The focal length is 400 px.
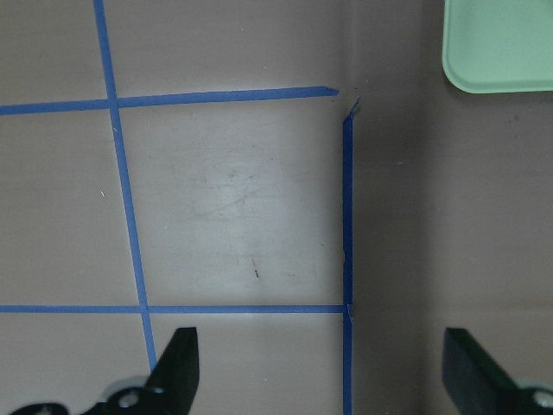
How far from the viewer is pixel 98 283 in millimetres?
479

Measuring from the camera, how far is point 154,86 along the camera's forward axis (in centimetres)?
40.9

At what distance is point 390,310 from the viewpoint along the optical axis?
45.7 cm

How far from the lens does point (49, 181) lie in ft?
1.47

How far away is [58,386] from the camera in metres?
0.53

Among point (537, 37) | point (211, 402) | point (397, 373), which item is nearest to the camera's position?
point (537, 37)

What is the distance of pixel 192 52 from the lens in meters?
0.40

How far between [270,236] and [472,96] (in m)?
0.25

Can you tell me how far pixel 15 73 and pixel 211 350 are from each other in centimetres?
37.4

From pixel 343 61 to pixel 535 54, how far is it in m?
0.18

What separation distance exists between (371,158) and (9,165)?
1.298 feet

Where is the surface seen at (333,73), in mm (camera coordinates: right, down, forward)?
(48, -129, 392)

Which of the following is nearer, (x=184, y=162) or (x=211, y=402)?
(x=184, y=162)

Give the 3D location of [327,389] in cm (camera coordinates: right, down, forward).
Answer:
(5.4, 22.3, 49.3)

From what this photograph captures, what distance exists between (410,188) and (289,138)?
0.445 ft

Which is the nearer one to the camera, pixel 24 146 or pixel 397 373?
pixel 24 146

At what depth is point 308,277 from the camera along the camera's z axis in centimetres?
45.4

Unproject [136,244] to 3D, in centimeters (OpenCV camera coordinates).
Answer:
(-16.9, 4.2, 46.1)

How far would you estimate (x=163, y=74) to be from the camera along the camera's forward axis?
1.329ft

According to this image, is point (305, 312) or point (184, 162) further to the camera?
point (305, 312)

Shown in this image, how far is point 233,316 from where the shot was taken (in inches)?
18.74

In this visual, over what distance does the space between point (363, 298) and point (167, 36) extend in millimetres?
344

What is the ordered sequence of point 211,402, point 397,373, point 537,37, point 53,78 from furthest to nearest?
point 211,402 → point 397,373 → point 53,78 → point 537,37
